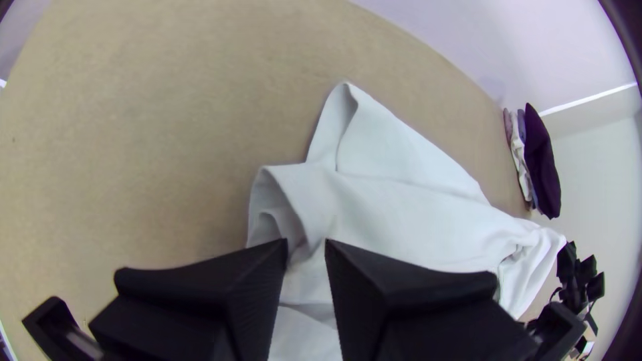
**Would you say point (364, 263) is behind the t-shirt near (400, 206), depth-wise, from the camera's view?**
no

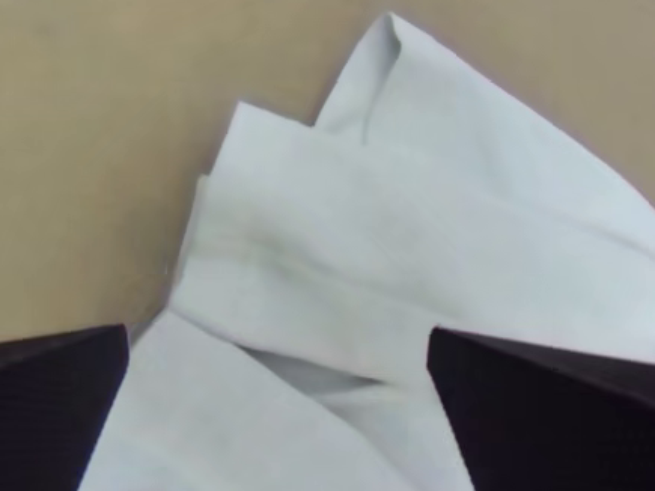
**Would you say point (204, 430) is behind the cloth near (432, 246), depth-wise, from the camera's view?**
no

